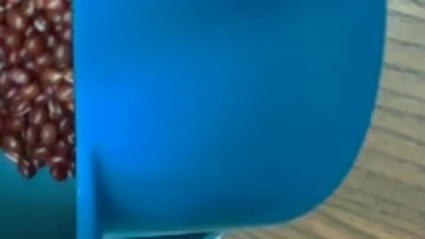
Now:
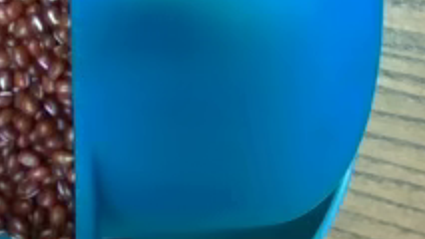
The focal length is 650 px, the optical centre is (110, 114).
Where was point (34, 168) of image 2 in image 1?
[26, 85]
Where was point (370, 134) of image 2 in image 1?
[391, 69]
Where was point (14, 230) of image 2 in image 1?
[9, 147]
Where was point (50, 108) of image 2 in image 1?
[40, 25]
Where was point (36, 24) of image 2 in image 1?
out of view
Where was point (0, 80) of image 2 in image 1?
out of view
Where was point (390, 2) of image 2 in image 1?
out of view
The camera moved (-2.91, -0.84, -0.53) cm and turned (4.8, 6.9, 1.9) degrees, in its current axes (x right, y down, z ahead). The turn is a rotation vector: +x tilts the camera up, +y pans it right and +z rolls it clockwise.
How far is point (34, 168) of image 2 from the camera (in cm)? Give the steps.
In image 1: (26, 85)
Lens distortion: small
Corrected for the turn = (26, 85) rotated by (-4.8, -6.9, -1.9) degrees = (-55, 144)
Shift in x = -55 - 34 = -89 px
Pixels from centre = -55 - 110 = -165 px
Depth = (focal length × move right - pixels from centre × move ahead) / shift = (650 × (-2.91) - (-165) × (-0.53)) / (-89) = (-1891.5 - 87.45) / (-89) = -1978.95 / (-89) = 22.2 cm
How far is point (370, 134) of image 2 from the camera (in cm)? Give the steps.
In image 1: (391, 69)
Lens distortion: small
Corrected for the turn = (391, 69) rotated by (-4.8, -6.9, -1.9) degrees = (301, 117)
Shift in x = 301 - 370 = -69 px
Pixels from centre = 301 - 110 = 191 px
Depth = (focal length × move right - pixels from centre × move ahead) / shift = (650 × (-2.91) - 191 × (-0.53)) / (-69) = (-1891.5 - (-101.23)) / (-69) = -1790.27 / (-69) = 25.9 cm
